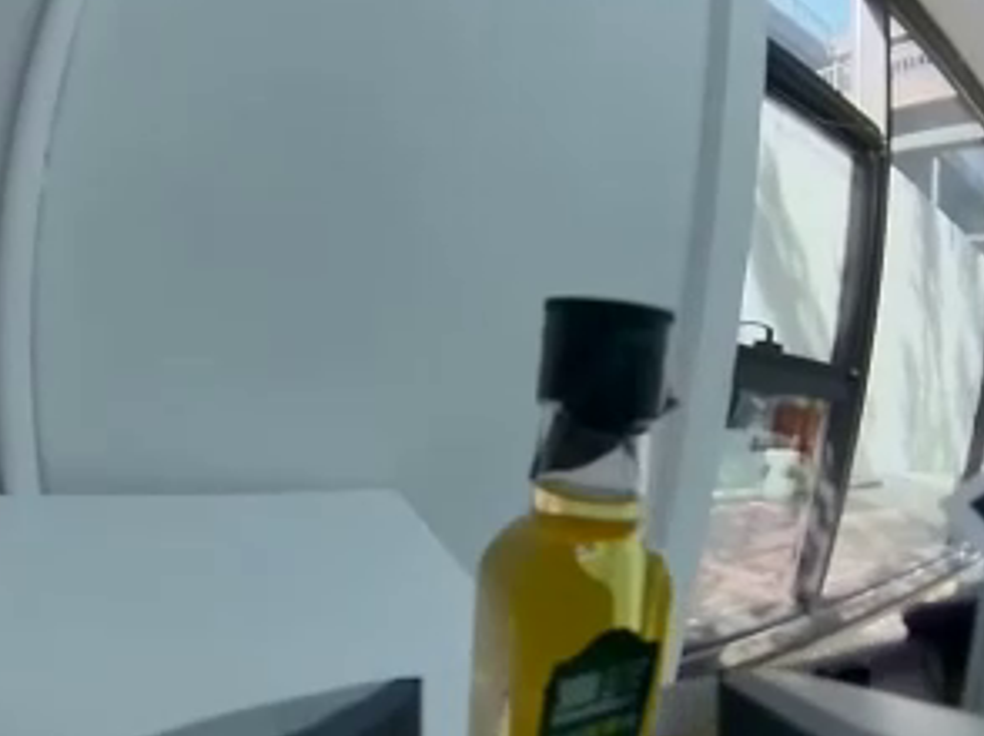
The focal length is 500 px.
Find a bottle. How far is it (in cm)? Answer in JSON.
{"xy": [570, 587], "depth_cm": 11.0}
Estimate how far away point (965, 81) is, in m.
1.532
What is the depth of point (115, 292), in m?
0.414
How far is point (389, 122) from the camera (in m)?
0.506
